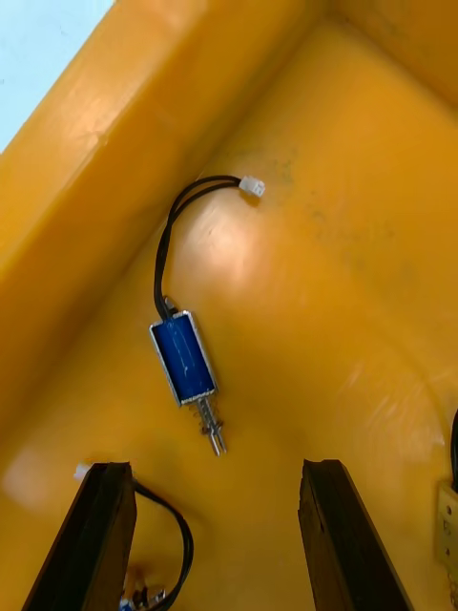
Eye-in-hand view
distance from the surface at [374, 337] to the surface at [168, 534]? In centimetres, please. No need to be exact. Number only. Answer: 11
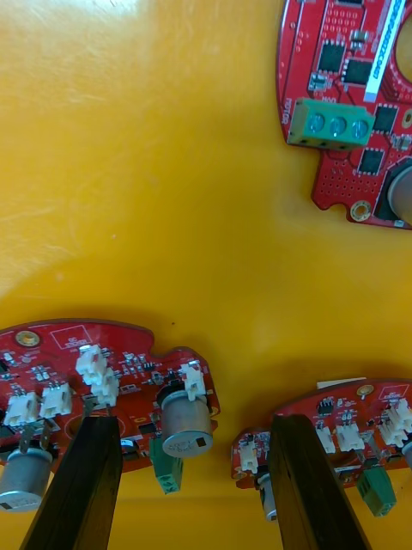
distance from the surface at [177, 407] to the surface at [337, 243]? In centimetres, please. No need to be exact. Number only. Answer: 7
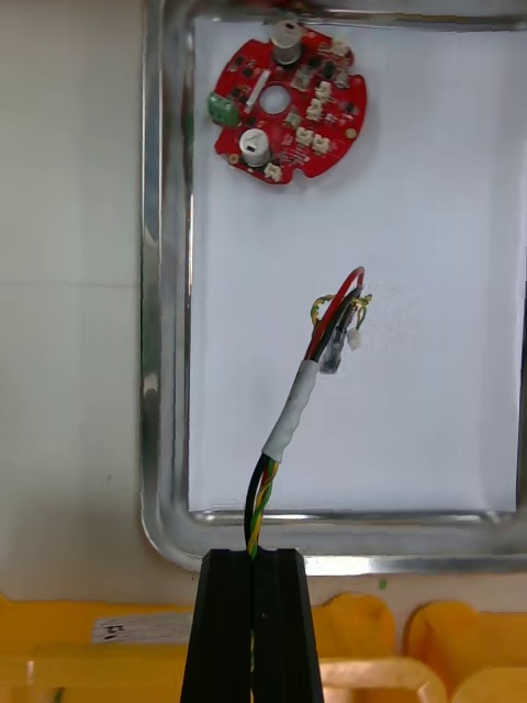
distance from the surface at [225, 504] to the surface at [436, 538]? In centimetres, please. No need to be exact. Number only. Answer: 13
